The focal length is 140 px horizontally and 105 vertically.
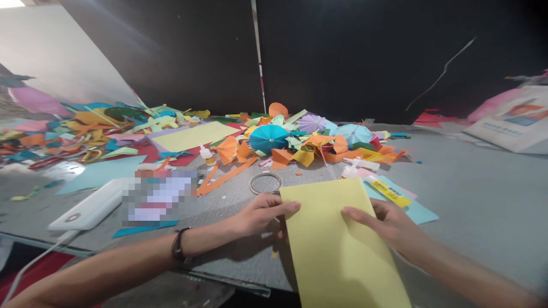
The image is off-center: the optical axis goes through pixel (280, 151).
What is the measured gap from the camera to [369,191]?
0.361 metres

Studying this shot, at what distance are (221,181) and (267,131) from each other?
24.3 centimetres

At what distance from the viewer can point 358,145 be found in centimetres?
46.0

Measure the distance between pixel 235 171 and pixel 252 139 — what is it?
148 mm

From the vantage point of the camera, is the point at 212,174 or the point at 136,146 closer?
the point at 212,174

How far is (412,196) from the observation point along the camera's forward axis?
348mm

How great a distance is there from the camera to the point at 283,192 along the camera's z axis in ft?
0.806

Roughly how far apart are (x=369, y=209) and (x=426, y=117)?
3.420ft

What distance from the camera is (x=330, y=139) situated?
0.408 m

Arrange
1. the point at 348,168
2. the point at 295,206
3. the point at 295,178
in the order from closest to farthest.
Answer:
the point at 295,206 < the point at 348,168 < the point at 295,178

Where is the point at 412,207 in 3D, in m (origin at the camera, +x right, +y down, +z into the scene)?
(0.303, 0.171, 0.319)

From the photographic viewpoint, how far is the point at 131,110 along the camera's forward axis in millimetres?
702

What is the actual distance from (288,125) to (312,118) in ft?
0.339

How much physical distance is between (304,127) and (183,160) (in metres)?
0.458

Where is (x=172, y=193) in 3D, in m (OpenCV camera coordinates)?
(-0.268, 0.134, 0.342)

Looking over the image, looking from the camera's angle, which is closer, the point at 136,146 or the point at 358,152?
the point at 358,152

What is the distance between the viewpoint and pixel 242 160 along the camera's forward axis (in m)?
0.444

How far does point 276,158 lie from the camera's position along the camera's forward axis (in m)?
0.450

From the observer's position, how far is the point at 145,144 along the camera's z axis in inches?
22.09

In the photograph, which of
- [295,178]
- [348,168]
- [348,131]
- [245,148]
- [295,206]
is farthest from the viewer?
[348,131]

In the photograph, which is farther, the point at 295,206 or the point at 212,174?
the point at 212,174

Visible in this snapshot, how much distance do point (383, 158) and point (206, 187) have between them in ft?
1.827

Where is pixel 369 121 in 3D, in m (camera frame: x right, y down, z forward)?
(0.495, -0.231, 0.777)
